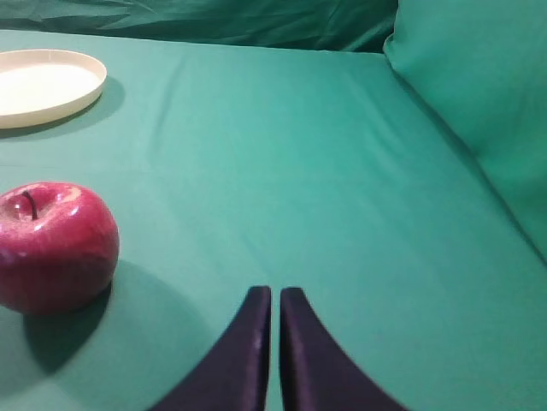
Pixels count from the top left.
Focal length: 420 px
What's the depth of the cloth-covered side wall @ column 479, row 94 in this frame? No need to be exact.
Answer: The camera sees the cloth-covered side wall @ column 479, row 94 at a depth of 41 cm.
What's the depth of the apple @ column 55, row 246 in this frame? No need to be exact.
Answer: The camera sees the apple @ column 55, row 246 at a depth of 22 cm.
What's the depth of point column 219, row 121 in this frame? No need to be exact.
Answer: The camera sees point column 219, row 121 at a depth of 42 cm.
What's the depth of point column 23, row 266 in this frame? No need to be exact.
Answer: The camera sees point column 23, row 266 at a depth of 22 cm.
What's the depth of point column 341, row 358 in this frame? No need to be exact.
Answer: The camera sees point column 341, row 358 at a depth of 8 cm.
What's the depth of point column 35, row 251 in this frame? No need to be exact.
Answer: The camera sees point column 35, row 251 at a depth of 22 cm.
